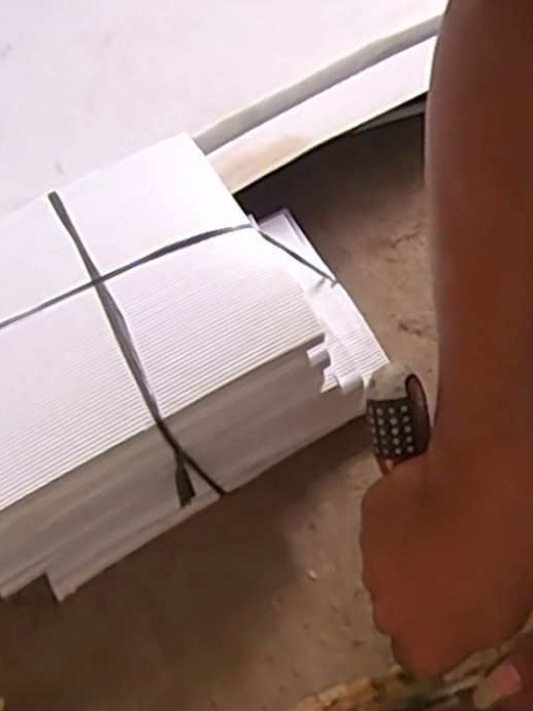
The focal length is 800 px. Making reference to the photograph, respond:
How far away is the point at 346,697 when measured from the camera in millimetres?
453

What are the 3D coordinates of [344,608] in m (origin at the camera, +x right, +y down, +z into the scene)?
(0.052, 0.162, 0.514)

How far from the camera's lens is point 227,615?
52.5 centimetres

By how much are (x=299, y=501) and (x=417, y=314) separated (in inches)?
6.75

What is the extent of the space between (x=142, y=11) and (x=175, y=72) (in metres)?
0.092

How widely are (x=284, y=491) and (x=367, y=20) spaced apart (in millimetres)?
403

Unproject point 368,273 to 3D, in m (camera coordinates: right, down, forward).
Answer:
(0.085, -0.066, 0.645)

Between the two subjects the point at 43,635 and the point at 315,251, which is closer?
the point at 43,635

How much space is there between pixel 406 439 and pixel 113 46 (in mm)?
494

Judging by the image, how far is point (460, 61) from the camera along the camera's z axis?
1.156 ft

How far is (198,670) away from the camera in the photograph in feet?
1.668

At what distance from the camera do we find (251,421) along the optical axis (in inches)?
19.69

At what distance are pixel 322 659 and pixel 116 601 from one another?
5.63 inches

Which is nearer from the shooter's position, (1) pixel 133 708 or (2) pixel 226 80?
(1) pixel 133 708

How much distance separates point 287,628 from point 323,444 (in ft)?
0.423

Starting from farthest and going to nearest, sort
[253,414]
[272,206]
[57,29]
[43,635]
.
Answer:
[57,29] → [272,206] → [43,635] → [253,414]

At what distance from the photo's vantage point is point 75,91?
2.275 ft

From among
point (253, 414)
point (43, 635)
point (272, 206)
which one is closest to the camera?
point (253, 414)

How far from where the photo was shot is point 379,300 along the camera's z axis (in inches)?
24.74

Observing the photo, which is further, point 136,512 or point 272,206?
point 272,206

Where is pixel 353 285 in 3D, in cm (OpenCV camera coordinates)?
(7.2, -5.6, 64.2)

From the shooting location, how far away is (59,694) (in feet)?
1.712

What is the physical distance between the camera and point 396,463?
1.350 feet
